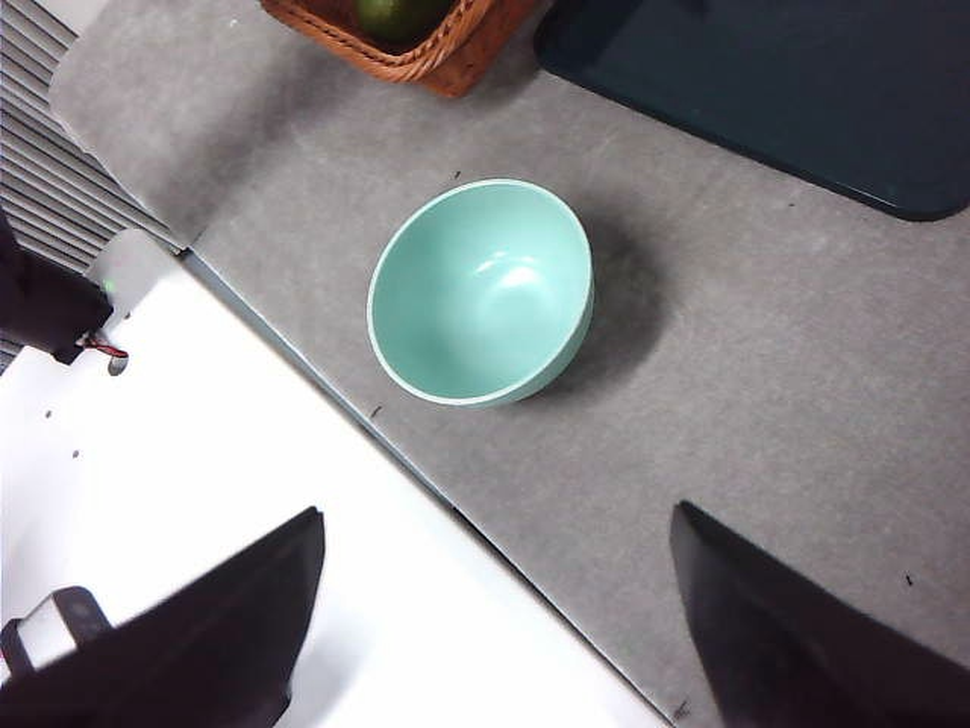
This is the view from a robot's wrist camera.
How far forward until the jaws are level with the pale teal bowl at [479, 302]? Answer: 271mm
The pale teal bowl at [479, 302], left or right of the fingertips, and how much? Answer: left by 10mm
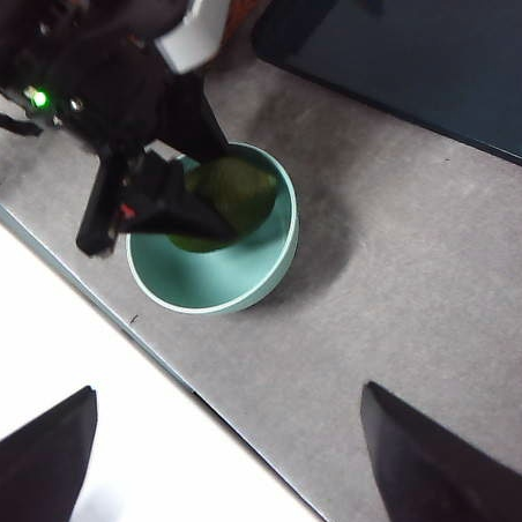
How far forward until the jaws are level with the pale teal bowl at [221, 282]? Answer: 243mm
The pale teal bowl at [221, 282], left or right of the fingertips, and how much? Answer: left by 6mm
